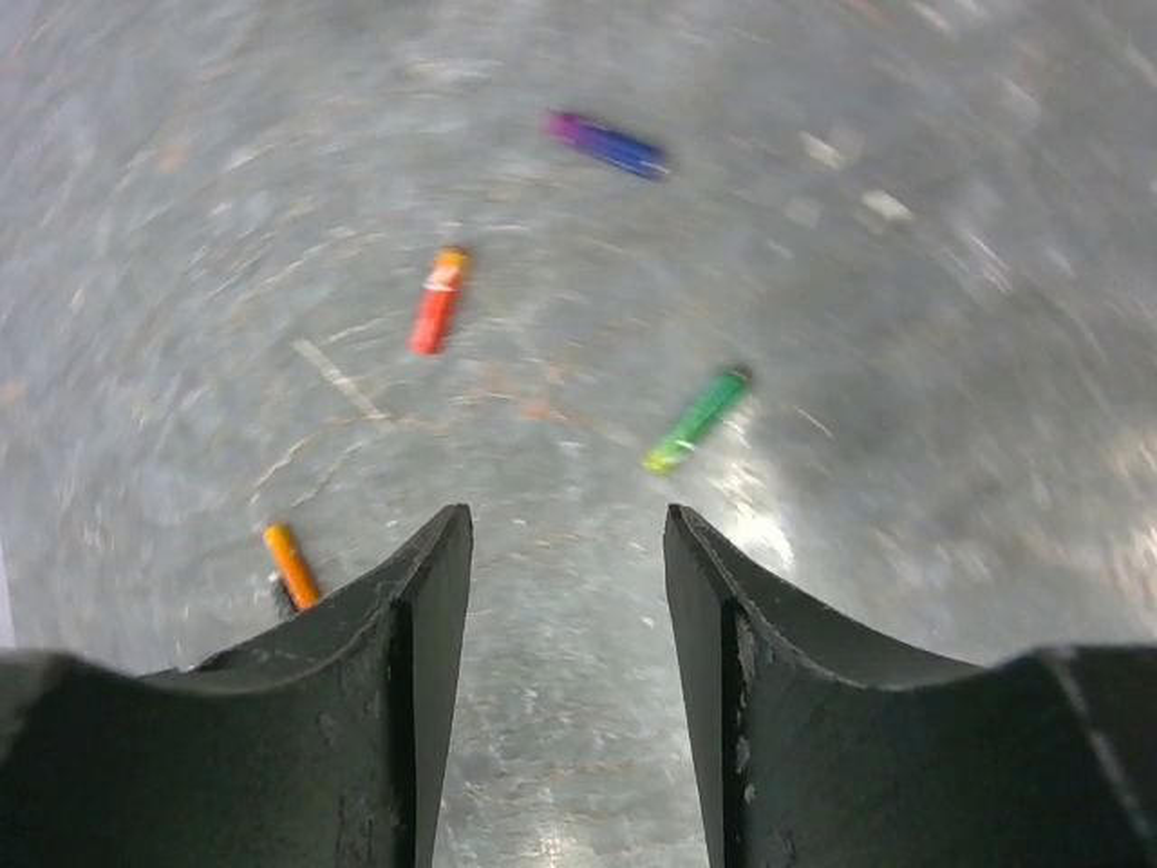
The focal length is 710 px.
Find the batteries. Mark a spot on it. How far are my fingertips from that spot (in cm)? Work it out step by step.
Where the fingertips would meet: pixel (564, 521), depth ≈ 14.9 cm
Batteries: pixel (698, 420), depth ≈ 23.7 cm
Forward = object depth - fingertip depth = 23.7 - 14.9 = 8.8 cm
Right of the fingertips ≈ 4.4 cm
Down from the fingertips ≈ -2.3 cm
Distance = √(forward² + right² + down²) = √(8.8² + 4.4² + (-2.3)²) = 10.1 cm
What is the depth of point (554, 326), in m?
0.26
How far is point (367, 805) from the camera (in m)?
0.07
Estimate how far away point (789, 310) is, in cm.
22.0
